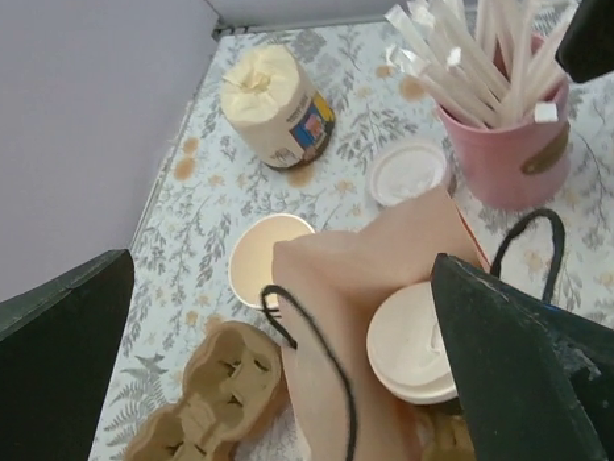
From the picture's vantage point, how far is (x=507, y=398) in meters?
0.10

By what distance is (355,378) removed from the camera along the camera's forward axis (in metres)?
0.37

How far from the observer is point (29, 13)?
59.9 centimetres

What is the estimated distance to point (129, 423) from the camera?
2.115 feet

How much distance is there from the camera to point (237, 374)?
1.882 feet

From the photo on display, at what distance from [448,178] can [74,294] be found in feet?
1.64

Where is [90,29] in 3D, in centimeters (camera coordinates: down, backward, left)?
(-27.1, -67.1, 29.3)

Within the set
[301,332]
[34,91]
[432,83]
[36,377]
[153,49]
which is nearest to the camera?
[36,377]

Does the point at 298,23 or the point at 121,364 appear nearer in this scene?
the point at 121,364

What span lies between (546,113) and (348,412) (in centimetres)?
23.8

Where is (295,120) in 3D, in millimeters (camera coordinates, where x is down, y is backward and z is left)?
(-129, -600, 13)

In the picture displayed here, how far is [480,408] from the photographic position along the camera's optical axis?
0.12m

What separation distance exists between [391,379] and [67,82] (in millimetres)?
557

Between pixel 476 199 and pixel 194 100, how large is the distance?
1.583 ft

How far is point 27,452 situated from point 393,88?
0.63m

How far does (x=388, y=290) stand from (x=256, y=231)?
13.8cm

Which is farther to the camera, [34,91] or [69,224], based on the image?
[69,224]

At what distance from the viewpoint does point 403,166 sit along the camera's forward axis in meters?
0.59

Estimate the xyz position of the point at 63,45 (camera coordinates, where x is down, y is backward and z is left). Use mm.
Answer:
(-240, -642, 315)

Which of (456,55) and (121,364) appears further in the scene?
(121,364)

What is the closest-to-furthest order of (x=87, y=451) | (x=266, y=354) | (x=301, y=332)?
(x=87, y=451)
(x=301, y=332)
(x=266, y=354)

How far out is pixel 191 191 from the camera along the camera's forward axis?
74.8cm

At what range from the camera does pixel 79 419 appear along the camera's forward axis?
113mm
